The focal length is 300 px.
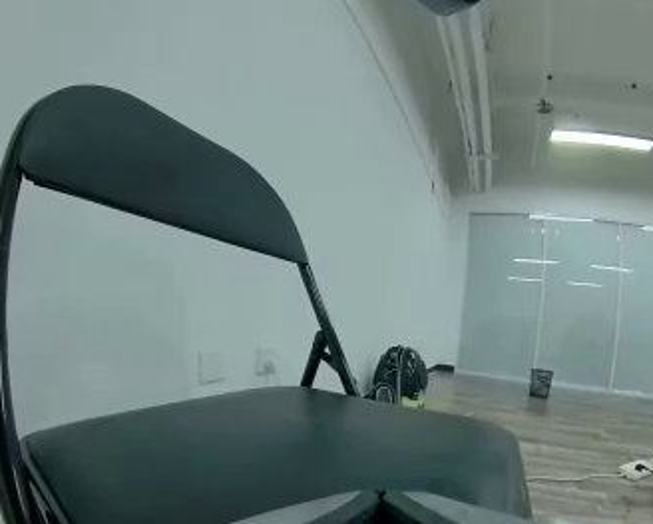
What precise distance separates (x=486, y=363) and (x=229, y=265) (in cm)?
340.9

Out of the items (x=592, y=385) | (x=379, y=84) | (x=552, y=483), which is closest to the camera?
(x=552, y=483)

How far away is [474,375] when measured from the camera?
314.4cm

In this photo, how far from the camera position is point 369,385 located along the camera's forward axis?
5.254ft

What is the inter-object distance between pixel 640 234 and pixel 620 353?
4.982 ft

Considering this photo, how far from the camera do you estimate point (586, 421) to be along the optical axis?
1.318m

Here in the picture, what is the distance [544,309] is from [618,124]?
241.8 cm

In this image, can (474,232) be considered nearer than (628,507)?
No

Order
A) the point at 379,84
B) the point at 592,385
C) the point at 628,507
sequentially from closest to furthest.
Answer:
the point at 628,507, the point at 379,84, the point at 592,385

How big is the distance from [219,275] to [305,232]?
413 millimetres

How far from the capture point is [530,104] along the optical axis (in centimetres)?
282.2

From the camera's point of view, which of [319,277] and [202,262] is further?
[319,277]

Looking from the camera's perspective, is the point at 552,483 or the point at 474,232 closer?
the point at 552,483

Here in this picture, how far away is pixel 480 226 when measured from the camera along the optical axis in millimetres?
3612

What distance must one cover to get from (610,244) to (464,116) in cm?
236.1

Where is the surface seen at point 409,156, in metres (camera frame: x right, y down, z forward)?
(0.575, -0.785, 2.189)

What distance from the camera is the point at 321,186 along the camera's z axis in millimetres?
1218

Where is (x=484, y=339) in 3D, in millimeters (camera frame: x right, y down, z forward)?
(1914, 874, 3249)

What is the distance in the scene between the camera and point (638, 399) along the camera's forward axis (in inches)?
76.92

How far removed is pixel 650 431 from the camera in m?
1.026

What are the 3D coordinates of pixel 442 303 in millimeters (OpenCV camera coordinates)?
(1430, 476, 3531)

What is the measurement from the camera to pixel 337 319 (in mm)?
1308

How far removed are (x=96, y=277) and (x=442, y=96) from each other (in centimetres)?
351.4
